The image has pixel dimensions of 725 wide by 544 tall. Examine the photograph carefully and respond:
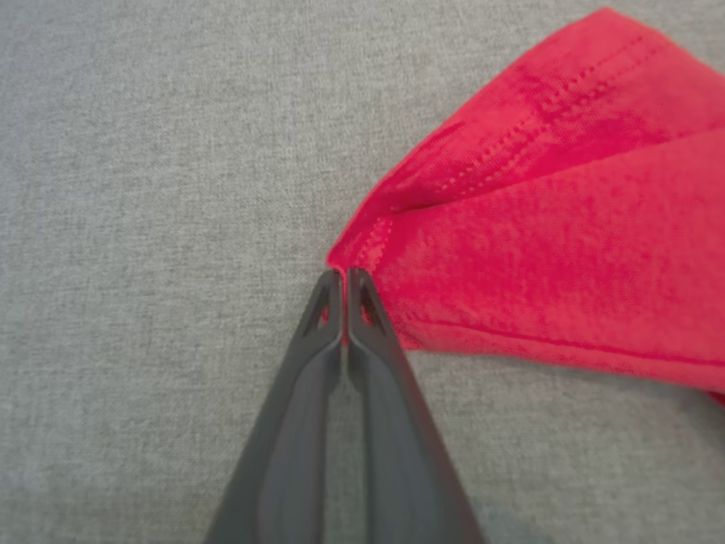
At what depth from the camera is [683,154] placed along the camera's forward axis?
0.271 feet

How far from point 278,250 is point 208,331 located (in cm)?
2.9

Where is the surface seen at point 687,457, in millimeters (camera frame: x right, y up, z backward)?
(74, -43, -88)

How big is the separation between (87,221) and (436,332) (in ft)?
0.356

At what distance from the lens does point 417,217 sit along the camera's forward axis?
97mm

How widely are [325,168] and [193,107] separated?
0.169 feet

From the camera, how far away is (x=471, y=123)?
93 mm

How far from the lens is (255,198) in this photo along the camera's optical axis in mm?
106

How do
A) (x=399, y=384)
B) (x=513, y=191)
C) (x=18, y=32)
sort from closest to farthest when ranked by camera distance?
(x=399, y=384) → (x=513, y=191) → (x=18, y=32)

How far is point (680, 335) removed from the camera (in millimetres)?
76

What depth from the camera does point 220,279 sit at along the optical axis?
10.0 cm

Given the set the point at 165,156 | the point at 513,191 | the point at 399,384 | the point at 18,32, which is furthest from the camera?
the point at 18,32

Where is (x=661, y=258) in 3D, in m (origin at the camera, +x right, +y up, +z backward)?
(0.061, 0.003, -0.079)

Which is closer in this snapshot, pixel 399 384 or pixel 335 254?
pixel 399 384

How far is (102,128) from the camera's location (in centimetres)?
11.6

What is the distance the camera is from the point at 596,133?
92 millimetres

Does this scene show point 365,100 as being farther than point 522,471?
Yes

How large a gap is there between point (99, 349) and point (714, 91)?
0.169 meters

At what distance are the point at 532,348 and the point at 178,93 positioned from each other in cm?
13.1

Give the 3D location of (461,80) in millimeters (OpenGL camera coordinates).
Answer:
(31, 60, -116)

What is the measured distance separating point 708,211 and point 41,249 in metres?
0.173

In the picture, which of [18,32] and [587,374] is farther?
[18,32]

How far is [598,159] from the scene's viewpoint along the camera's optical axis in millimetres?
93
